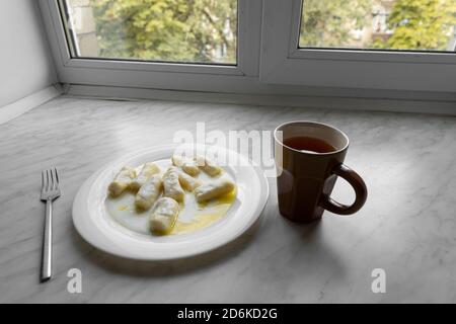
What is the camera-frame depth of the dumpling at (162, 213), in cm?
41.5
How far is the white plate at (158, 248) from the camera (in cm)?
41.3
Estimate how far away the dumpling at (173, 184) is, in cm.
46.6
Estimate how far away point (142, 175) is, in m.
0.501
